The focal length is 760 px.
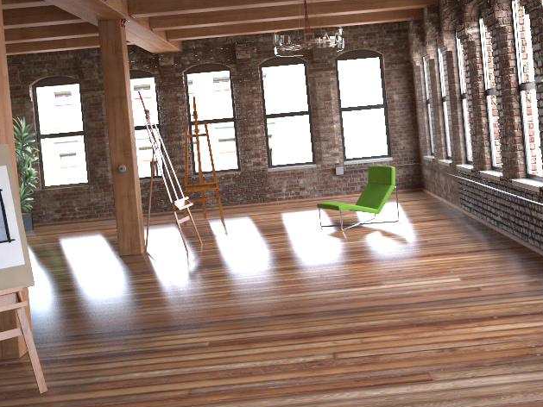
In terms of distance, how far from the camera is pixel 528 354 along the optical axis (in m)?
4.68

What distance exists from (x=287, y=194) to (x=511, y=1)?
7.45m

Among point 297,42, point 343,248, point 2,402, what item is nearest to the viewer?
point 2,402

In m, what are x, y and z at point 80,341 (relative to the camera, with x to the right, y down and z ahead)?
(-1.46, 1.05, 6.11)

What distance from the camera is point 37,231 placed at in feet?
46.2

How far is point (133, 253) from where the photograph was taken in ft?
33.5

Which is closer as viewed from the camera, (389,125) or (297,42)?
(297,42)

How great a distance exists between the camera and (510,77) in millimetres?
8247

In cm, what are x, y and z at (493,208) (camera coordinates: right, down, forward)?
(274, 6, 936)

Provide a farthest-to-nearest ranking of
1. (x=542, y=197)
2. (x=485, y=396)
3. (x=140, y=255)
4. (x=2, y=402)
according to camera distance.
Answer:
(x=140, y=255)
(x=542, y=197)
(x=2, y=402)
(x=485, y=396)

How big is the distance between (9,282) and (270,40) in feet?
34.1

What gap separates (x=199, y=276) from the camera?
27.1 feet

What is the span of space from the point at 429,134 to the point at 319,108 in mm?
2173

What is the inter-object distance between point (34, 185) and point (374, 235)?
742cm

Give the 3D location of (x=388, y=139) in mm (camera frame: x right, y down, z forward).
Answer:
(2307, -1259, 14887)

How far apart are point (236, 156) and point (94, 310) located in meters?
8.16

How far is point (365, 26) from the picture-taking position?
14.5 meters

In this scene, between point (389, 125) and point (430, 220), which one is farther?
point (389, 125)

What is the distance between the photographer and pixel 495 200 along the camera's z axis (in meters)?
9.21

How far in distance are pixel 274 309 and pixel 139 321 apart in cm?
114

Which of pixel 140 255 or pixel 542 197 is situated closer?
pixel 542 197

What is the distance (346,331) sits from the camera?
560 cm

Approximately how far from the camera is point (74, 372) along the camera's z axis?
5.34 m
